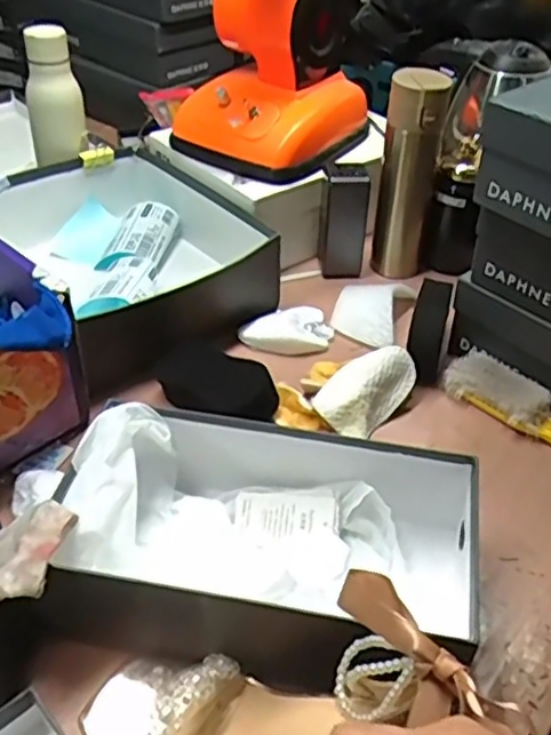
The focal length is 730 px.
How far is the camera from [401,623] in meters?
0.37

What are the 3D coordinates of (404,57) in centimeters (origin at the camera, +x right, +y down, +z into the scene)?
(18.3, -44.0, 101.5)

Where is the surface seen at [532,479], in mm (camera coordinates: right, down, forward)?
(232, 101, 649)

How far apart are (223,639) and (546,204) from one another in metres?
0.41

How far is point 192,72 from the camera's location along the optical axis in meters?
1.13

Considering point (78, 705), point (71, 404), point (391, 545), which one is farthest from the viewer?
point (71, 404)

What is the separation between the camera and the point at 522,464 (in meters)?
0.66

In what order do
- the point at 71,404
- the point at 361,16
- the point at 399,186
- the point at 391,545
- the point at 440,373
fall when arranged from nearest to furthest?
the point at 391,545 < the point at 71,404 < the point at 440,373 < the point at 399,186 < the point at 361,16

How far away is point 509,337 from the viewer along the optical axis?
70.3 cm

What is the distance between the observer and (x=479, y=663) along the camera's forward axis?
0.52 meters

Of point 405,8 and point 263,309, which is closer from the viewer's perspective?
point 263,309

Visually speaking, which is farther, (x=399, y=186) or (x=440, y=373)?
(x=399, y=186)

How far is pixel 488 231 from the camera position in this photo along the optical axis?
65.9 centimetres

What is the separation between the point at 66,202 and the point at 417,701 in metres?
0.75

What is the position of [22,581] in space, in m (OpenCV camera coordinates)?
(-0.155, 0.131, 0.458)

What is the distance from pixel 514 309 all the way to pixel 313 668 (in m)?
0.39

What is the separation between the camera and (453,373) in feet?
2.36

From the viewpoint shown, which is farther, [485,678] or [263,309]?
[263,309]

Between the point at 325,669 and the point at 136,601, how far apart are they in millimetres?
129

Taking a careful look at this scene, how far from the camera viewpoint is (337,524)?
1.933 feet

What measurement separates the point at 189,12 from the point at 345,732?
1.00 metres

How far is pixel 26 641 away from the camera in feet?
1.70

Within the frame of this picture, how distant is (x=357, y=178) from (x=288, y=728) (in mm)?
566
